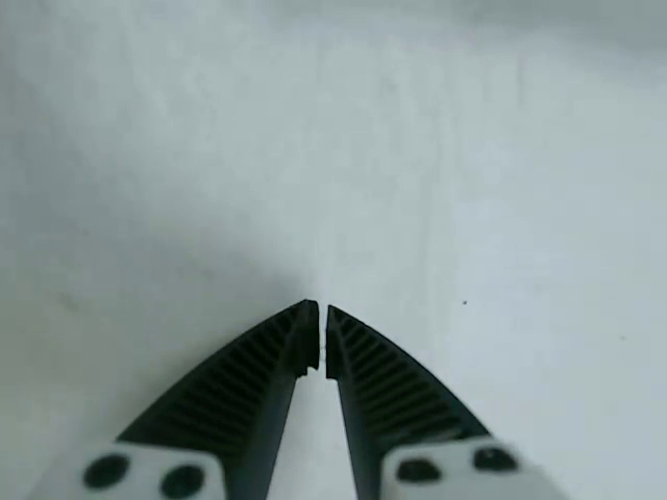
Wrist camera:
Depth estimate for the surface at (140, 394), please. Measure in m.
0.127 meters
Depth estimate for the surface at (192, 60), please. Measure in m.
0.128 meters
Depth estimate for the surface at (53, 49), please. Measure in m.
0.122 meters
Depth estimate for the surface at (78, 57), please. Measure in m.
0.123 meters
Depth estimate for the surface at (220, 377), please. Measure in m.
0.099 meters
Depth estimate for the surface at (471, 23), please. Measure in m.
0.140 meters
